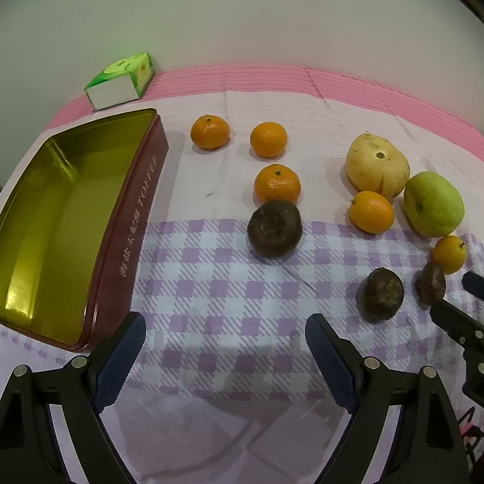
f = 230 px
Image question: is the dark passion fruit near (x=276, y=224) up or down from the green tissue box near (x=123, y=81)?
down
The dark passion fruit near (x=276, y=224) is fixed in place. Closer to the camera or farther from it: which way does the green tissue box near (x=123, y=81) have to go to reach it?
closer
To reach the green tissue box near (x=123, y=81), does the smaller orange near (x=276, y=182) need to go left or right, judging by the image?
left
